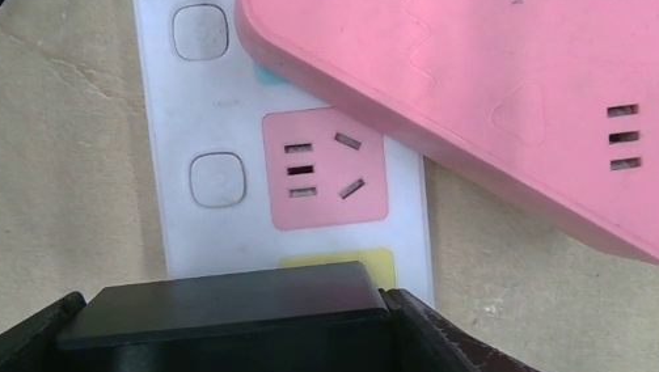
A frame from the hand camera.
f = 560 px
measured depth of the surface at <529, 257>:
20.1 cm
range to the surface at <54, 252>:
18.5 cm
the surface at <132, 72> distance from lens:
18.5 cm
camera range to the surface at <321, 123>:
16.1 cm
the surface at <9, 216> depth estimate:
18.3 cm
